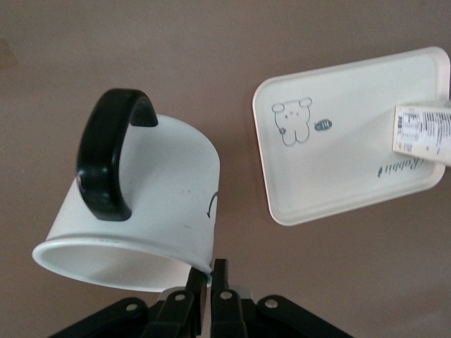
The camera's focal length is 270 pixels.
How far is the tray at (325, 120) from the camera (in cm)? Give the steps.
Actual size ≈ 22.1 cm
Edges: (345, 64), (372, 203)
Size in pixels = sqrt((372 - 345)^2 + (203 - 64)^2) = 142 px
Depth = focal length * actual size / size in pixels = 270 * 22.1 / 142 = 42.0 cm
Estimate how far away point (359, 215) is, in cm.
45.1
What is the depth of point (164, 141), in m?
0.141
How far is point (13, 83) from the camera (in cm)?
31.9
